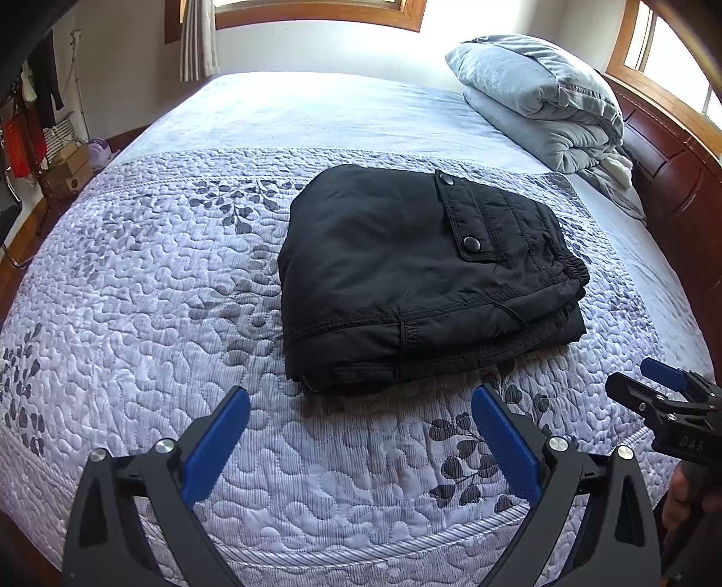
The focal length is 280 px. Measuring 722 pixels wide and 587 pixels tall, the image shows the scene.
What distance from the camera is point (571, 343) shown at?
0.28m

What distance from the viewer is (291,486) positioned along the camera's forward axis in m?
0.18

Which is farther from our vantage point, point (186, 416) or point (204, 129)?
point (204, 129)

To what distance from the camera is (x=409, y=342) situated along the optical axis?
0.18 meters

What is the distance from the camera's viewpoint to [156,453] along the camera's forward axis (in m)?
0.06

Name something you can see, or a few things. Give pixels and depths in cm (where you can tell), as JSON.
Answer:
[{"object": "dark wooden headboard", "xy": [668, 181]}, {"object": "folded grey duvet", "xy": [546, 100]}, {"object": "quilted lavender bedspread", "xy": [149, 316], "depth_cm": 23.4}]

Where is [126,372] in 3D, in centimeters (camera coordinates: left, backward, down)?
(22.6, -19.4, 6.3)

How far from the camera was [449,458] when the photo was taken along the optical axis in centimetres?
20.7

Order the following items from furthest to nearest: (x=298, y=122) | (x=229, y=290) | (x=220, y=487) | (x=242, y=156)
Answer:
(x=298, y=122), (x=242, y=156), (x=229, y=290), (x=220, y=487)

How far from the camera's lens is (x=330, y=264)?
0.20m

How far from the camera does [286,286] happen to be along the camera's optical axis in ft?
0.69

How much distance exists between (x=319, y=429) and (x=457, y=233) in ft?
0.71

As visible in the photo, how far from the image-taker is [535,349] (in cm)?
26.5

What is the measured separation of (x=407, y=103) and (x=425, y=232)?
79.7 centimetres

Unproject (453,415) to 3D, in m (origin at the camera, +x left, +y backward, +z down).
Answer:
(-0.084, -0.228, 0.097)

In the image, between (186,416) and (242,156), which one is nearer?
(186,416)

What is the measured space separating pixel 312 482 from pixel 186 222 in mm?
348

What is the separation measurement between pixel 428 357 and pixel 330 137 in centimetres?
48.3
